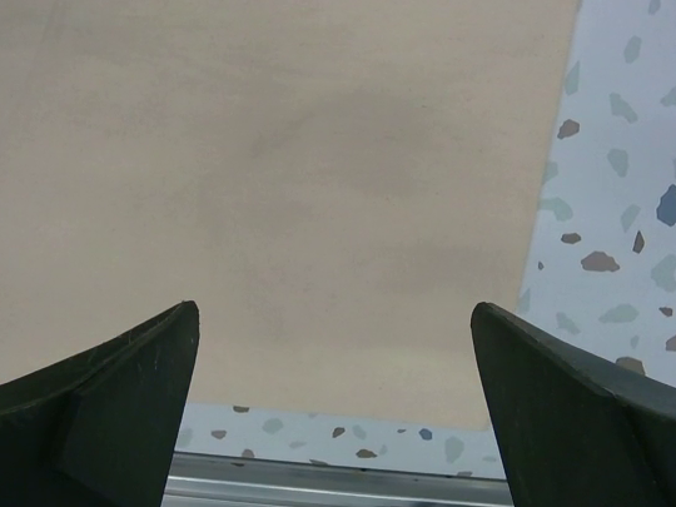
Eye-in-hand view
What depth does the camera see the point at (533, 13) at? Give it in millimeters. About 225 mm
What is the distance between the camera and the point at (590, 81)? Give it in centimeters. About 23.5 cm
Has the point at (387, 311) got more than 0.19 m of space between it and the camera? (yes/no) Yes
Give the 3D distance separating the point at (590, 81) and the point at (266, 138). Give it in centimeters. About 16.0 cm
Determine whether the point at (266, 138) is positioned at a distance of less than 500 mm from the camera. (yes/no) Yes
